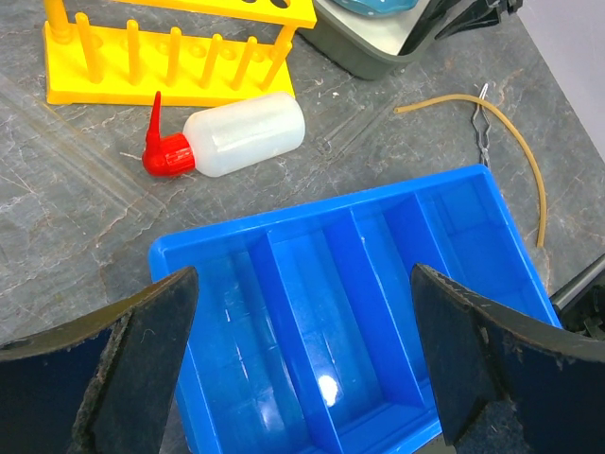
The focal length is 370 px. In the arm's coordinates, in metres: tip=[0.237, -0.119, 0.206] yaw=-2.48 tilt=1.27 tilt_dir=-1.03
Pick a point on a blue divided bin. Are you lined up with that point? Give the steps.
Blue divided bin: at (303, 361)
Going straight down, the gripper lands at: (224, 325)
Error right in the image ≈ 0.056 m
Error up in the image ≈ -0.030 m
Image right, in the arm's axes = (cos(yaw), sin(yaw)) = (cos(-2.48), sin(-2.48)) = (-0.789, -0.614)
Image up, in the arm's axes = (-sin(yaw), cos(yaw)) = (0.614, -0.789)
Move = error right × image right + error up × image up = 0.056 × (-0.789, -0.614) + (-0.030) × (0.614, -0.789) = (-0.063, -0.011) m
Target = tip + move = (0.237, -0.119) + (-0.063, -0.011) = (0.174, -0.130) m
Length of the move = √((-0.063)² + (-0.011)²) = 0.064 m
Lined up (within 0.02 m)? 0.064 ≥ 0.02, so no
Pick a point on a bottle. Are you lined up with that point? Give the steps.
Bottle: at (223, 139)
Going straight down, the gripper lands at: (224, 325)
Error right in the image ≈ -0.021 m
Error up in the image ≈ 0.149 m
Image right, in the arm's axes = (cos(yaw), sin(yaw)) = (cos(-2.48), sin(-2.48)) = (-0.789, -0.614)
Image up, in the arm's axes = (-sin(yaw), cos(yaw)) = (0.614, -0.789)
Move = error right × image right + error up × image up = -0.021 × (-0.789, -0.614) + 0.149 × (0.614, -0.789) = (0.108, -0.105) m
Target = tip + move = (0.237, -0.119) + (0.108, -0.105) = (0.345, -0.224) m
Length of the move = √(0.108² + (-0.105)²) = 0.151 m
Lined up (within 0.02 m)? 0.151 ≥ 0.02, so no
